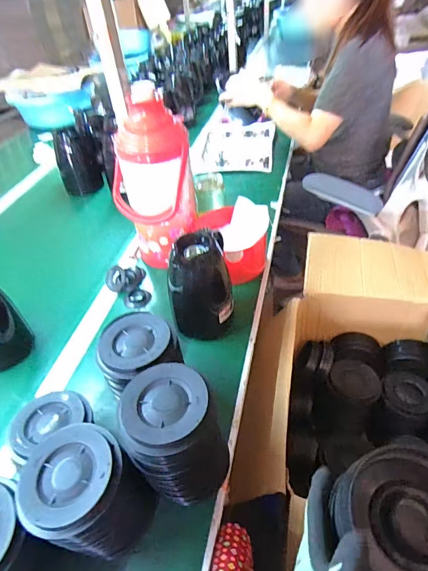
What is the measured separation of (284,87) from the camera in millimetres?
1337

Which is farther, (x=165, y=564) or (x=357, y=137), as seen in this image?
(x=357, y=137)

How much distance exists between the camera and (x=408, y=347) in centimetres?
90.8

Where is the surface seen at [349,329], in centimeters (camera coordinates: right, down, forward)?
(33.5, 10.9, 93.6)

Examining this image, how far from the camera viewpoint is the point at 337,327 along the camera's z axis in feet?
3.08

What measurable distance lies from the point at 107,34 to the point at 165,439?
0.75 meters

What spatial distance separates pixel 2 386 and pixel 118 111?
2.075ft

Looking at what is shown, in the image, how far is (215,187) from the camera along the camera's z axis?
947 mm

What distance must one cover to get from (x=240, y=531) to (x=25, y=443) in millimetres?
329

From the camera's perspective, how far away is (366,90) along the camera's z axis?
113.5 centimetres

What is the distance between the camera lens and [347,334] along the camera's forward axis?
0.94m

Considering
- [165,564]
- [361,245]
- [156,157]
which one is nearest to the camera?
[165,564]

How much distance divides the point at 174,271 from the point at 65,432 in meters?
0.31

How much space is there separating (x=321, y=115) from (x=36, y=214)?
36.56 inches

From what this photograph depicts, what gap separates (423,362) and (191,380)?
654mm

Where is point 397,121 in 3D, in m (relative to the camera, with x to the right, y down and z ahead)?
(0.807, -0.722, 1.660)

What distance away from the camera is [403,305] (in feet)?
2.82

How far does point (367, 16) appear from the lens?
1075 millimetres

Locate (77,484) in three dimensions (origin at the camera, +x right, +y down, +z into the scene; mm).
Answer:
(-156, 227, 430)

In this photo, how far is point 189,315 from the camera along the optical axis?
29.55 inches

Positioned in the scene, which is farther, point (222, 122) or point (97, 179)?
point (222, 122)

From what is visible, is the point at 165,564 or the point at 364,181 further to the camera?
the point at 364,181

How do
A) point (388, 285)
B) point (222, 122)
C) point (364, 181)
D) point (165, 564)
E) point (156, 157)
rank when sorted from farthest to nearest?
1. point (222, 122)
2. point (364, 181)
3. point (388, 285)
4. point (156, 157)
5. point (165, 564)
